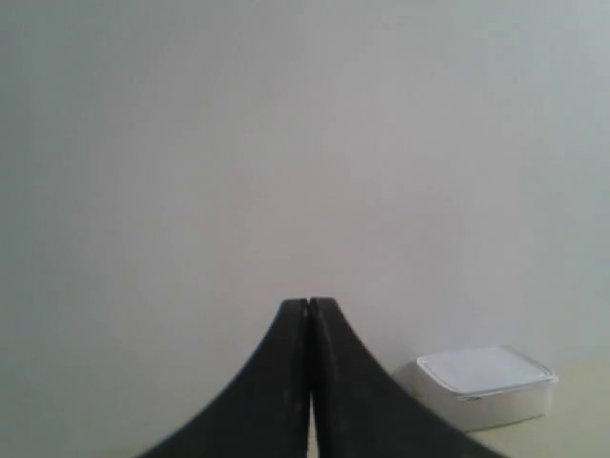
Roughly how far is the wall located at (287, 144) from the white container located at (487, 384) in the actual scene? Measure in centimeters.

45.4 centimetres.

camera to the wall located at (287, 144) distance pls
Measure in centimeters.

67.2 centimetres.

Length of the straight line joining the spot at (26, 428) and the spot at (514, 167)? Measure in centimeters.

82.4 centimetres.

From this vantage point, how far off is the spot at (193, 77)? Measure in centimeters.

62.4 centimetres.

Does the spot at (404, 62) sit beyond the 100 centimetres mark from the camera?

No.

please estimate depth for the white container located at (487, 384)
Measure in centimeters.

69.1 centimetres.

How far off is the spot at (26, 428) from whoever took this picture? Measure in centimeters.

64.5 centimetres.

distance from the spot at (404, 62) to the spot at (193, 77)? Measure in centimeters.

30.8 centimetres.

